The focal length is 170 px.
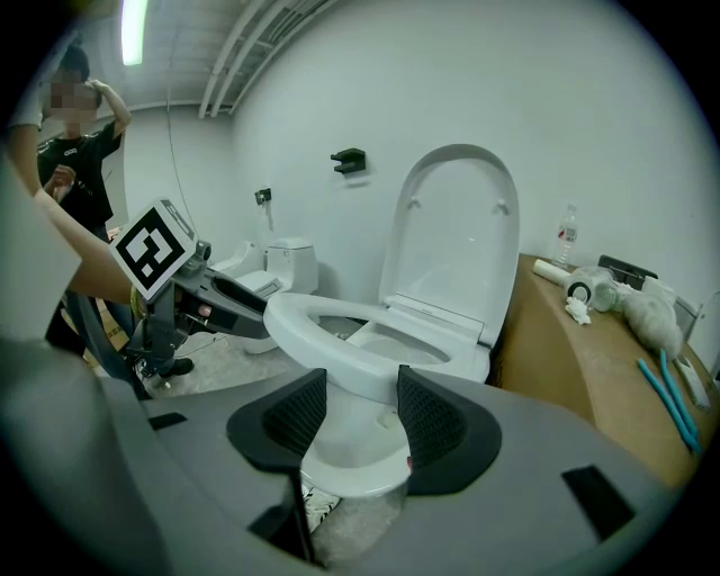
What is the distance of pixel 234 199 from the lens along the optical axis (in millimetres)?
1905

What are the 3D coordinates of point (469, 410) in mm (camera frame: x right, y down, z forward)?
(44, 50, 52)

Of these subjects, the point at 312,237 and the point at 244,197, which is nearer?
the point at 312,237

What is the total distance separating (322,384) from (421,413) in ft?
0.199

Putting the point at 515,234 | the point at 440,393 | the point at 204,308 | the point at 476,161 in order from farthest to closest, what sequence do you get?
1. the point at 476,161
2. the point at 515,234
3. the point at 204,308
4. the point at 440,393

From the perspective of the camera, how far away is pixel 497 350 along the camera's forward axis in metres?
0.391

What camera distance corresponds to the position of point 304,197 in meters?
1.144

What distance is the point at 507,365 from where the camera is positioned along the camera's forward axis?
292mm

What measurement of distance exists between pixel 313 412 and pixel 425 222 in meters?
0.539

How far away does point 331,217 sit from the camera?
105.3 cm

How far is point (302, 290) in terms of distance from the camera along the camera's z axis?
1043mm

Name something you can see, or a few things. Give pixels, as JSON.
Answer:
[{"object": "seat", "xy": [339, 338]}]

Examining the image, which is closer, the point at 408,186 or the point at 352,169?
the point at 408,186

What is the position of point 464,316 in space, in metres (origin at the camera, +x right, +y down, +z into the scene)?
(0.302, 0.089, 0.449)

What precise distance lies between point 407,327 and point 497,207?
412 millimetres

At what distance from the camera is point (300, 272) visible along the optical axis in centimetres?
100.2

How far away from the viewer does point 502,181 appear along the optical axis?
31.8 centimetres

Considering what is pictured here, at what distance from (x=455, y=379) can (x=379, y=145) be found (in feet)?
3.178
